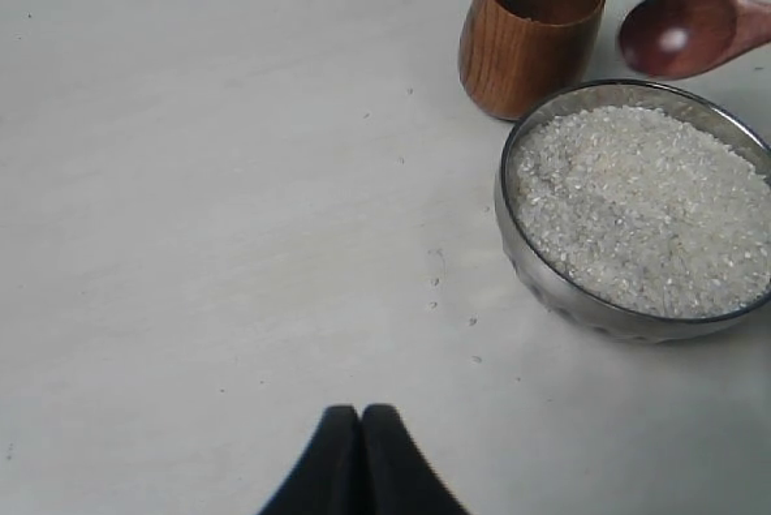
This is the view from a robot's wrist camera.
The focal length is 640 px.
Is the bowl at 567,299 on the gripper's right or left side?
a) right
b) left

a

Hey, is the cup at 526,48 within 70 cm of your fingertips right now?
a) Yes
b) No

a

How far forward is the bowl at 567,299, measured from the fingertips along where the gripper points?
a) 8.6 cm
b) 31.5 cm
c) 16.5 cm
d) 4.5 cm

c

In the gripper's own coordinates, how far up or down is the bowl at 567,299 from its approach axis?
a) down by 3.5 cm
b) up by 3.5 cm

a

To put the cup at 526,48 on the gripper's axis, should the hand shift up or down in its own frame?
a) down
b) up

b

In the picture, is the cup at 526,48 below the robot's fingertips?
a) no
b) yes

a

